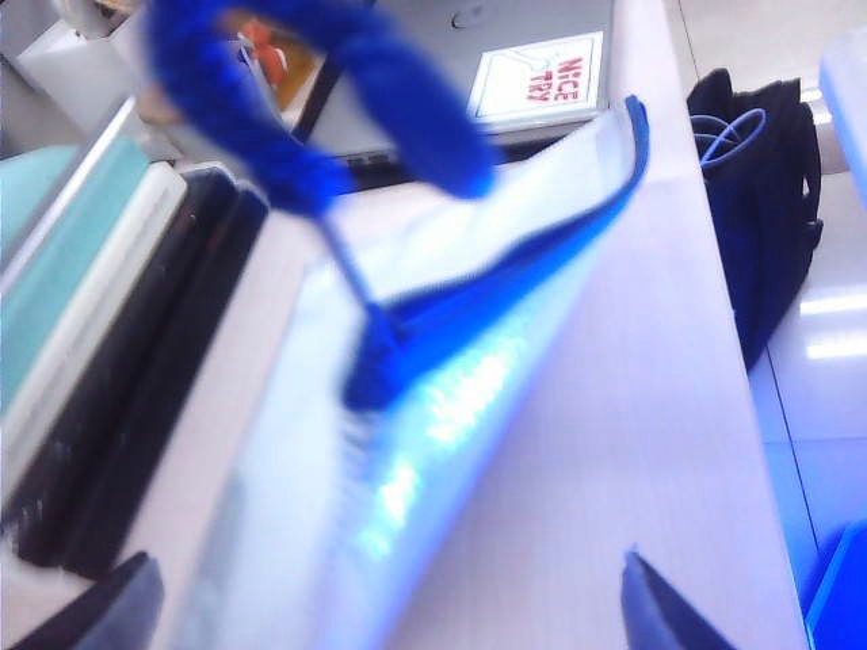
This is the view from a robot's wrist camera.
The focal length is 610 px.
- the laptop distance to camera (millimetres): 462
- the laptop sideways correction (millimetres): 65 right
